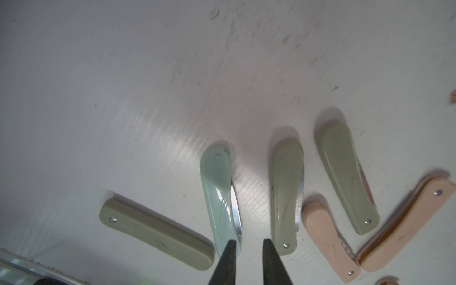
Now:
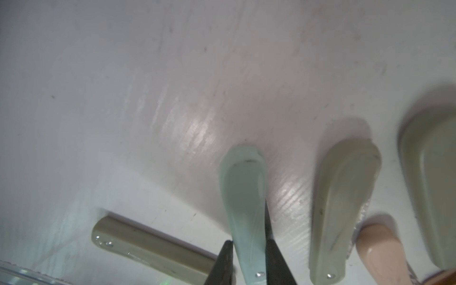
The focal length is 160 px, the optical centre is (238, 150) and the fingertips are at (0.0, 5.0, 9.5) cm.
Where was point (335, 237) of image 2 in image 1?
[284, 208]
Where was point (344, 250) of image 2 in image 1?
[293, 222]
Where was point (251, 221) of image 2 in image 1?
[221, 199]
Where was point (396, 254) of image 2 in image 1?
[326, 220]
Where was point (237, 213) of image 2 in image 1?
[211, 192]
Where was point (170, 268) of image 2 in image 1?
[161, 241]
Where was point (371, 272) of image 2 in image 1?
[313, 239]
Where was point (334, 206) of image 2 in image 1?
[280, 183]
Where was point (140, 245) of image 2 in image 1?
[139, 220]
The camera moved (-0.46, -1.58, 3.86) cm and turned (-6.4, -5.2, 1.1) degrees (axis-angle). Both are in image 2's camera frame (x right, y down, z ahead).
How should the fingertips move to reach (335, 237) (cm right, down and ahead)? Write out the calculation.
Match in image 1: (284, 208)
Lens distortion: small
With the camera's turn undone = (284, 208) rotated by (6.4, 5.2, -1.1) degrees = (299, 189)
Disparity in y = 189 - 237 = -48 px
Pixels from centre = 189 - 150 = 39 px
Depth = (focal length · move down - pixels from centre · move ahead) / disparity = (160 · (-1.58) - 39 · 3.86) / (-48) = (-252.8 - 150.54) / (-48) = -403.34 / (-48) = 8.4 cm
Right of the camera ≈ 5.1 cm
Down from the camera ≈ 4.3 cm
Offset = (right, down, depth) - fingertips = (5.1, 4.3, 8.4) - (0.0, 5.0, 9.5) = (5.1, -0.7, -1.1) cm
Would closing now pinch that exact spot? no
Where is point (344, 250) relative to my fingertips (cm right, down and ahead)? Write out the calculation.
Match in image 1: (293, 222)
Lens distortion: small
With the camera's turn undone = (293, 222) rotated by (6.4, 5.2, -1.1) degrees = (308, 202)
Disparity in y = 202 - 250 = -48 px
Pixels from centre = 202 - 150 = 52 px
Depth = (focal length · move down - pixels from centre · move ahead) / disparity = (160 · (-1.58) - 52 · 3.86) / (-48) = (-252.8 - 200.72) / (-48) = -453.52 / (-48) = 9.4 cm
Right of the camera ≈ 6.2 cm
Down from the camera ≈ 5.6 cm
Offset = (right, down, depth) - fingertips = (6.2, 5.6, 9.4) - (0.0, 5.0, 9.5) = (6.2, 0.6, -0.1) cm
Would closing now pinch that exact spot? no
